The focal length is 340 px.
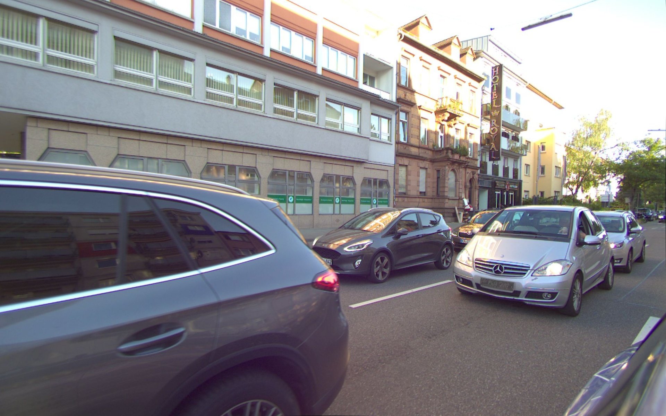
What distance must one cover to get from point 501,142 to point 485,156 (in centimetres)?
277

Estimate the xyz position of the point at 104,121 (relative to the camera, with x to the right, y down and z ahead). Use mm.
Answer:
(-7999, -2856, 12317)

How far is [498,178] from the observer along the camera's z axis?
115ft

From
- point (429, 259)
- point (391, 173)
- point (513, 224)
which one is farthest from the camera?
point (391, 173)

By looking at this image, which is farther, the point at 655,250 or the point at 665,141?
the point at 665,141

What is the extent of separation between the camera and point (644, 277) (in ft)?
25.1

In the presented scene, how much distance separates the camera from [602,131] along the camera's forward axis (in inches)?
1611

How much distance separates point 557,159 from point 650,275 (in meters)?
40.5

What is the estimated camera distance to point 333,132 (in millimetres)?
19645

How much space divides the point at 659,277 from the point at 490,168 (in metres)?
28.4

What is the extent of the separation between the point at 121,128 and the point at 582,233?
47.6 feet

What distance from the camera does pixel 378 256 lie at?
22.4ft

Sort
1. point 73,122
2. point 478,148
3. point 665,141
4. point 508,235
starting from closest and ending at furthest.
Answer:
point 508,235 → point 73,122 → point 478,148 → point 665,141

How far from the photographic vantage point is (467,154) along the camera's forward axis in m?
27.8

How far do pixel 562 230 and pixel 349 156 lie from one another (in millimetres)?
15596

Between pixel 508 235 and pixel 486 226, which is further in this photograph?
pixel 486 226

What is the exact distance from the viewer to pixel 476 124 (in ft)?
104

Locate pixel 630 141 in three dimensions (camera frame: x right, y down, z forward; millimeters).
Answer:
(37416, -7392, 42630)

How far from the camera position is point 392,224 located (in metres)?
7.32

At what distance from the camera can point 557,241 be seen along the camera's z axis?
5.18 metres

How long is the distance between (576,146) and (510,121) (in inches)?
567

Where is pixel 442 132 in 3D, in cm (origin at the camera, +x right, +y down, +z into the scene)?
(947, -573, 2867)

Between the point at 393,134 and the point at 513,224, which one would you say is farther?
the point at 393,134
